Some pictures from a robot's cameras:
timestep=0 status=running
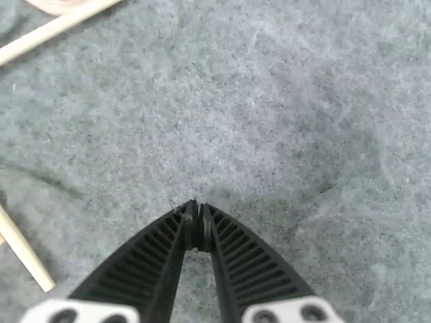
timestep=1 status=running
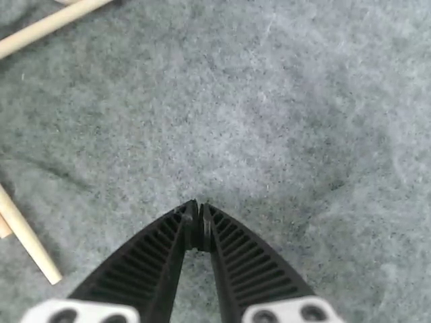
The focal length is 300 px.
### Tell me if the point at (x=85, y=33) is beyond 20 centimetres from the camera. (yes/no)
no

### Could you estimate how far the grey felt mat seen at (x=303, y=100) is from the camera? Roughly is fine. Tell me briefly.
Depth: 16 centimetres.

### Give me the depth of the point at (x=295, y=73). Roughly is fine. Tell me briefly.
16 centimetres.

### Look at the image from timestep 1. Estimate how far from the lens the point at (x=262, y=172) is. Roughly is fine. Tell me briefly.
That's 15 centimetres.

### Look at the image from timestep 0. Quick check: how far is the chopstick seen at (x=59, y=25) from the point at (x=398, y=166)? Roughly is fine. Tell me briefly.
About 19 centimetres, straight-line.

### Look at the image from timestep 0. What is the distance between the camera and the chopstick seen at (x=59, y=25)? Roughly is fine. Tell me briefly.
Close to 15 centimetres.

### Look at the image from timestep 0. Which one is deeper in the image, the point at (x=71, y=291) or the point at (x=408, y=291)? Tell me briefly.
The point at (x=408, y=291) is farther.

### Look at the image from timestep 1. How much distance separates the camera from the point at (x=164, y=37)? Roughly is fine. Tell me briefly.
It's about 16 centimetres away.

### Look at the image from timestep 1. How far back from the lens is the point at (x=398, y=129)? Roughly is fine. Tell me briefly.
Maybe 17 centimetres.

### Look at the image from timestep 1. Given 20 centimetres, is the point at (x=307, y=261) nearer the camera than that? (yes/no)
yes

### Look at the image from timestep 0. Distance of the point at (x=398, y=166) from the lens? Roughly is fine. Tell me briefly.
That's 17 centimetres.

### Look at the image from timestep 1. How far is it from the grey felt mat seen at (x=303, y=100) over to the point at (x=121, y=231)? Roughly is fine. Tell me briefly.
Roughly 11 centimetres.

